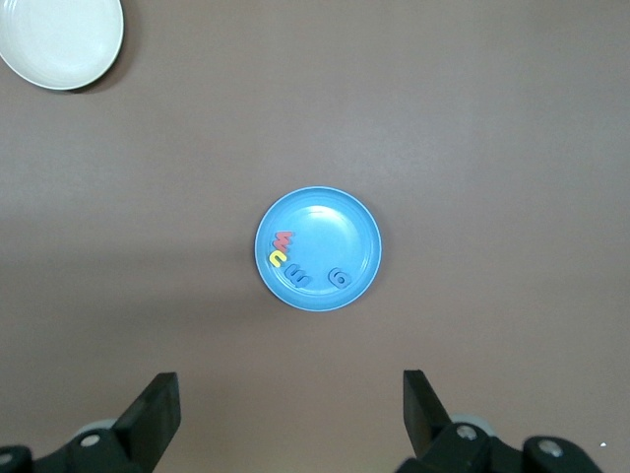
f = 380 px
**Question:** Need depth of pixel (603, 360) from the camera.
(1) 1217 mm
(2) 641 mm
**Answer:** (2) 641 mm

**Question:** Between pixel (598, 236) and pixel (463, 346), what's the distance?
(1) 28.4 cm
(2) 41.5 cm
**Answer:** (1) 28.4 cm

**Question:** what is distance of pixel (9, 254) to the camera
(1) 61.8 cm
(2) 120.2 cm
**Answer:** (1) 61.8 cm

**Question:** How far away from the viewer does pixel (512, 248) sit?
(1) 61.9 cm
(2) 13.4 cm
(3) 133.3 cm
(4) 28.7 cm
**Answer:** (1) 61.9 cm

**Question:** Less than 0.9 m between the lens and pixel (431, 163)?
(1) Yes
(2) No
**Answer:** (1) Yes

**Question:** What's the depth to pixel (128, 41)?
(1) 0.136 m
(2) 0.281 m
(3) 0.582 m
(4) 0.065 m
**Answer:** (3) 0.582 m

